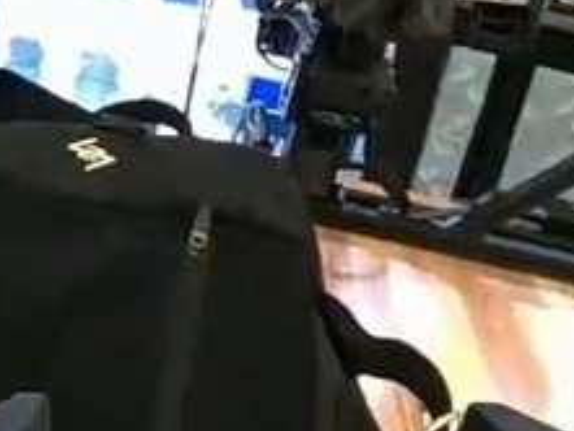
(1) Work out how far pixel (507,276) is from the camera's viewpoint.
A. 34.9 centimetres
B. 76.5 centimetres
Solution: B. 76.5 centimetres
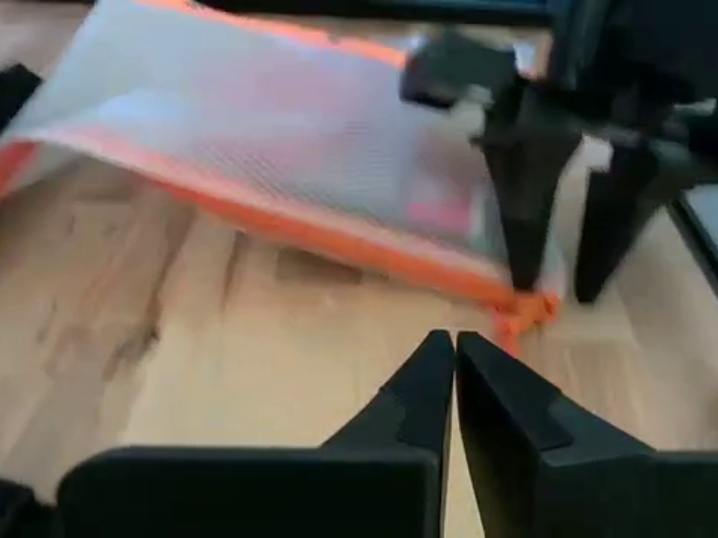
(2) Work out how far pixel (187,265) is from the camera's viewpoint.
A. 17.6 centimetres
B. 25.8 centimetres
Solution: B. 25.8 centimetres
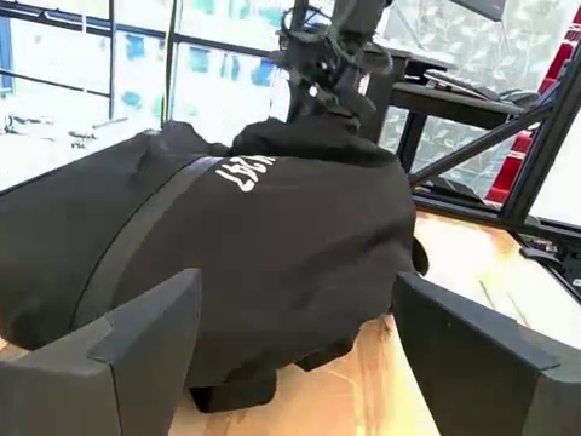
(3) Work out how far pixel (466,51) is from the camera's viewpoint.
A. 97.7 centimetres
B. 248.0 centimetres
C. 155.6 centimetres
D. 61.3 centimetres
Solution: B. 248.0 centimetres
